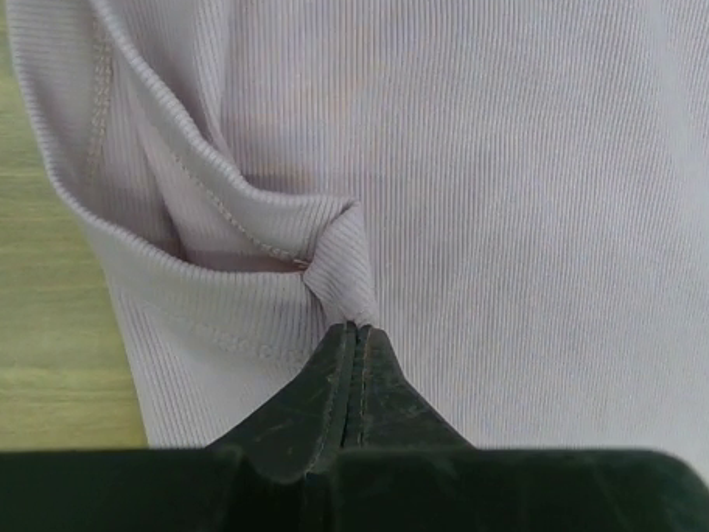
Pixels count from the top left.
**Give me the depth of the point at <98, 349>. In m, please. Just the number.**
0.181

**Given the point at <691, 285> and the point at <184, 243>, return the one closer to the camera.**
point at <184, 243>

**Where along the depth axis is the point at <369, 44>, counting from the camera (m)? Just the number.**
0.168

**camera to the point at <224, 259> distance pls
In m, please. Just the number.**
0.174

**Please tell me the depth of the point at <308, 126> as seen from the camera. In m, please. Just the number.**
0.172

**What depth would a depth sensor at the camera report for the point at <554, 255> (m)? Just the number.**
0.195

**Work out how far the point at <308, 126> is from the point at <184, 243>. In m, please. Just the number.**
0.048

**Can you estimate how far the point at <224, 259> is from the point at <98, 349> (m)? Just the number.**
0.047

